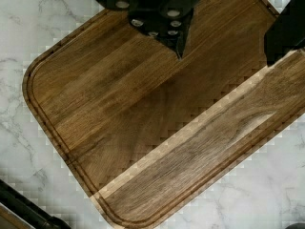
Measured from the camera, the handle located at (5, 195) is 37.7 cm away.
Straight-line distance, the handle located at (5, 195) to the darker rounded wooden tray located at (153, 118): 21.5 cm.
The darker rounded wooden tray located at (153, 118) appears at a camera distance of 44.0 cm.
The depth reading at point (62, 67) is 46.8 cm.
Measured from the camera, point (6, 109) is 47.5 cm away.
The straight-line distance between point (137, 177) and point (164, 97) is 12.3 cm.
